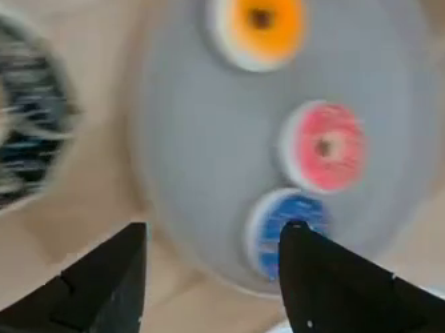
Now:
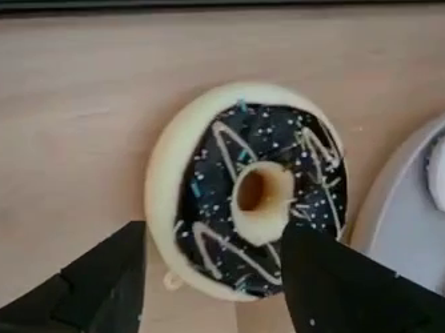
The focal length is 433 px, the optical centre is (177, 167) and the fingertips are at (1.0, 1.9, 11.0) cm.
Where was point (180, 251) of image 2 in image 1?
out of view
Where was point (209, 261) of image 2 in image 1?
out of view
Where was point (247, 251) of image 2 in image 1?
out of view
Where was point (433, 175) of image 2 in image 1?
[212, 31]
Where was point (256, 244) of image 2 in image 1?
out of view
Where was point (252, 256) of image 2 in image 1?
out of view
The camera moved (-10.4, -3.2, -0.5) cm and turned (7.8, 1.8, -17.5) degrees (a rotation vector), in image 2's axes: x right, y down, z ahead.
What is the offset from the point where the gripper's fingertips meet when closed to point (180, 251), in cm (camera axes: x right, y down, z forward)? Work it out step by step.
In image 1: out of view, so can't triangulate
Estimated depth ≈ 14.0 cm
Right of the camera = (x − centre x) × depth ÷ focal length = (180 − 177) × 14.0 ÷ 433 = 0.1 cm
Down from the camera = (y − centre y) × depth ÷ focal length = (251 − 167) × 14.0 ÷ 433 = 2.7 cm
Offset = (right, down, depth) − fingertips = (0.1, 2.7, 14.0) − (1.0, 1.9, 11.0) = (-0.9, 0.8, 3.0) cm
Between the fingers? no
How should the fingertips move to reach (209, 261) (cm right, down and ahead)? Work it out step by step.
In image 1: out of view, so can't triangulate
Estimated depth ≈ 14.3 cm
Right of the camera = (x − centre x) × depth ÷ focal length = (209 − 177) × 14.3 ÷ 433 = 1.1 cm
Down from the camera = (y − centre y) × depth ÷ focal length = (261 − 167) × 14.3 ÷ 433 = 3.1 cm
Offset = (right, down, depth) − fingertips = (1.1, 3.1, 14.3) − (1.0, 1.9, 11.0) = (0.1, 1.2, 3.3) cm
Between the fingers? no
